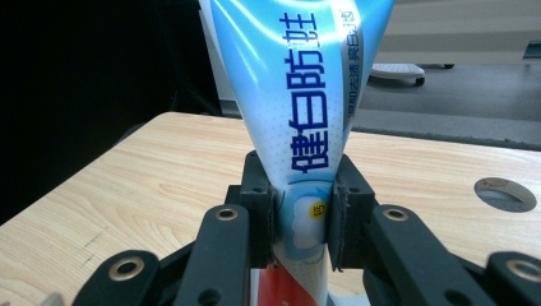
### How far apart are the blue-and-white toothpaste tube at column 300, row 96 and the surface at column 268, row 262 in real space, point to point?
49 millimetres

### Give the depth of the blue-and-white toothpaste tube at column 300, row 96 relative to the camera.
73 millimetres

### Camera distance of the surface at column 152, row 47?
1320 millimetres

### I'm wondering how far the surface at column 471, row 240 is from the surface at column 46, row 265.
422 millimetres

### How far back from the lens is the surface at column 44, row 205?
375 millimetres

